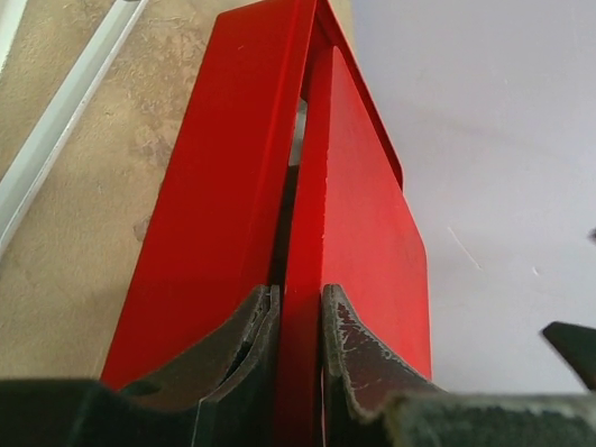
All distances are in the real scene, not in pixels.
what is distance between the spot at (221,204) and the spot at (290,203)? 2.9 cm
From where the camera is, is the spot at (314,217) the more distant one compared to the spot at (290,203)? No
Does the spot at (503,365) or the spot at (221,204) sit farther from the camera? The spot at (503,365)
